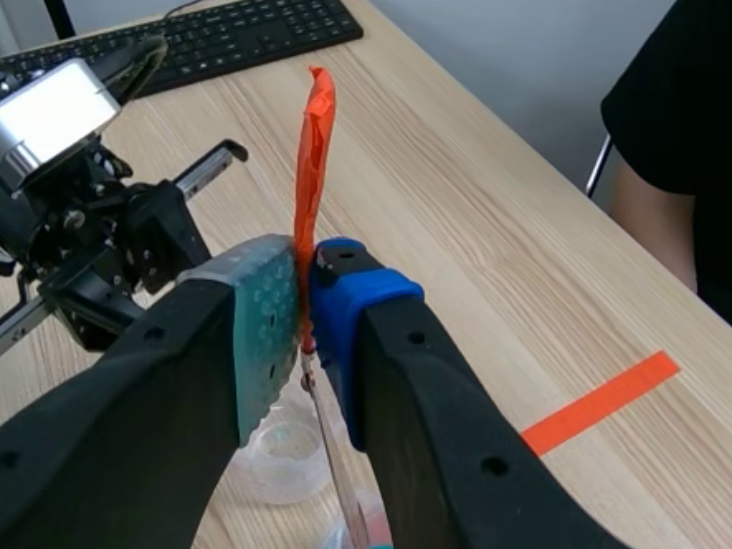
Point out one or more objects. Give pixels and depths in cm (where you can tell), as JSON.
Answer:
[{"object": "orange tag", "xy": [316, 167]}, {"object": "black keyboard", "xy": [228, 28], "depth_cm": 74.4}]

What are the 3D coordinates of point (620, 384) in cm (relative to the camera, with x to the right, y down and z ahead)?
(18.7, 8.1, 47.6)

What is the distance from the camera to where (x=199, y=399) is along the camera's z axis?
3.66 inches

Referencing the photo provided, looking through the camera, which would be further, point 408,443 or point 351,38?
point 351,38

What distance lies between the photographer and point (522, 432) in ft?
1.489

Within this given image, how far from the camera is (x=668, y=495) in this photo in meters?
0.427

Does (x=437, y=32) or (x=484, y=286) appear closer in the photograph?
(x=484, y=286)

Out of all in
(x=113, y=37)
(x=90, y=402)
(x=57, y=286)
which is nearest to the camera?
(x=90, y=402)

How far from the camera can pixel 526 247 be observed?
0.560m

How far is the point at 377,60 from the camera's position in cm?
73.3

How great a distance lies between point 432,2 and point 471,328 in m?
0.531

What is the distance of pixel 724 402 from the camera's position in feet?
1.537

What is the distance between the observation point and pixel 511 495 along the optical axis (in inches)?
2.48

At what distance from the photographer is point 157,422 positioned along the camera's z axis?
82mm

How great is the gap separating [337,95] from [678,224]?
37.2 cm

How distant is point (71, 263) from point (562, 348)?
357 mm

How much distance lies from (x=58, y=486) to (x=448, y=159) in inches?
23.33

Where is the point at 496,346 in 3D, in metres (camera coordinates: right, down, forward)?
(0.100, 0.055, 0.498)
